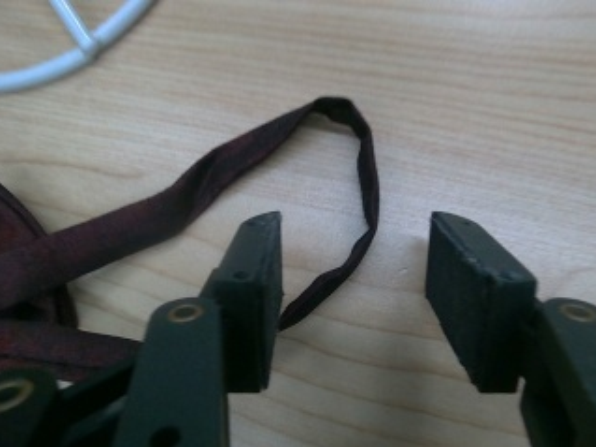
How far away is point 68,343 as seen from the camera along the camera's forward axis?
0.341ft

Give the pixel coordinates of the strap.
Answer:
(210, 182)

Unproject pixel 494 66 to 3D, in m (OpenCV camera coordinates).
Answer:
(0.062, -0.049, 0.123)

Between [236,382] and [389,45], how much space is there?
0.365 ft

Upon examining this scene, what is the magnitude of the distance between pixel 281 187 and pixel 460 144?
0.056 meters

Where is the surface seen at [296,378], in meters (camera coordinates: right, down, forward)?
(0.000, 0.044, 0.114)

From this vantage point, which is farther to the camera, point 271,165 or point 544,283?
point 271,165

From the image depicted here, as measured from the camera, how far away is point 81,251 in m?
0.125

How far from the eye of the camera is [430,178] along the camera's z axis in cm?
11.9

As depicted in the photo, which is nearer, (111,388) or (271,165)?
(111,388)

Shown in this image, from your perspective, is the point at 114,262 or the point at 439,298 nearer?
the point at 439,298

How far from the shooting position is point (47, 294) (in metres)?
0.126

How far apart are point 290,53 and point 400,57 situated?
3.6cm

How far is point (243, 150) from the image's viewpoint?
5.08 inches

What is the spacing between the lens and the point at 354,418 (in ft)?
0.357

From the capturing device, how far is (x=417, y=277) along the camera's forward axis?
114 millimetres

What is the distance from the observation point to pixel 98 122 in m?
0.142

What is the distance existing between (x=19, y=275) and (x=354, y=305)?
0.098m
